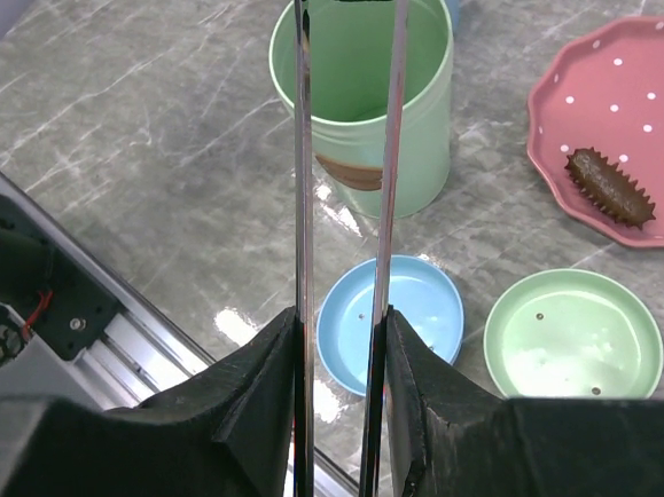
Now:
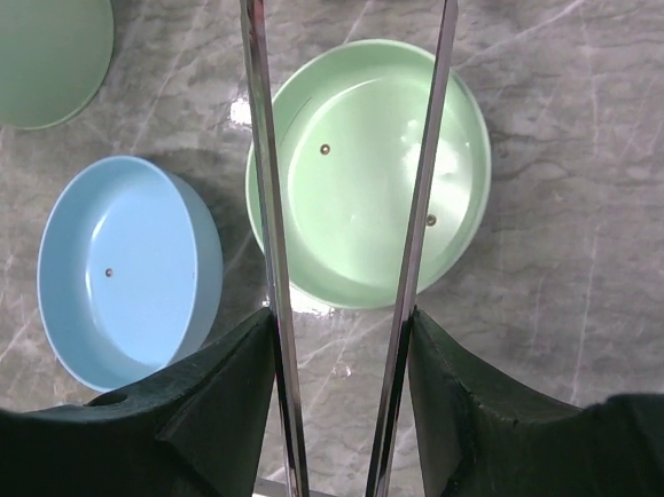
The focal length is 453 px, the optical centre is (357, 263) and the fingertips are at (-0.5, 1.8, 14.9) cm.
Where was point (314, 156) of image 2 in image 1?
[531, 316]
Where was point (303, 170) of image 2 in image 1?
[520, 320]
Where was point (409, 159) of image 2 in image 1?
[594, 349]
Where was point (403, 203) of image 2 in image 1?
[580, 373]
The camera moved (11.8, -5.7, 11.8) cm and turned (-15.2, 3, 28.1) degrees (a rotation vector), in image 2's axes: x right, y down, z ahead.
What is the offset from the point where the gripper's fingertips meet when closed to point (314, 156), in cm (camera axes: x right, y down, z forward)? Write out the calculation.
Match in image 1: (531, 316)
Lens distortion: small
Without the rotation = (531, 316) rotated by (15.2, -3, -28.1) degrees = (485, 116)
Shift in x = 485 - 314 = 171 px
Pixels from centre = 485 - 357 = 128 px
Depth = (focal length · move right - pixels from centre · move ahead) / shift = (453 · 11.8 - 128 · 11.8) / 171 = (5345.4 - 1510.4) / 171 = 3835 / 171 = 22.4 cm
Right of the camera = (x - centre x) · depth / focal length = (314 - 357) · 22.4 / 453 = -2.1 cm
Down from the camera = (y - centre y) · depth / focal length = (156 - 263) · 22.4 / 453 = -5.3 cm
From the fingertips = (right, down, depth) - fingertips = (-2.1, -5.3, 22.4) - (-0.5, 1.8, 14.9) = (-1.6, -7.1, 7.5) cm
Would the fingertips close on that exact spot? no
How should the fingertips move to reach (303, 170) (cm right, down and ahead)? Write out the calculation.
Match in image 1: (520, 320)
Lens distortion: small
Without the rotation = (520, 320) rotated by (15.2, -3, -28.1) degrees = (476, 125)
Shift in x = 476 - 303 = 173 px
Pixels from centre = 476 - 357 = 119 px
Depth = (focal length · move right - pixels from centre · move ahead) / shift = (453 · 11.8 - 119 · 11.8) / 173 = (5345.4 - 1404.2) / 173 = 3941.2 / 173 = 22.8 cm
Right of the camera = (x - centre x) · depth / focal length = (303 - 357) · 22.8 / 453 = -2.7 cm
Down from the camera = (y - centre y) · depth / focal length = (170 - 263) · 22.8 / 453 = -4.7 cm
From the fingertips = (right, down, depth) - fingertips = (-2.7, -4.7, 22.8) - (-0.5, 1.8, 14.9) = (-2.2, -6.5, 7.9) cm
Would the fingertips close on that exact spot? no
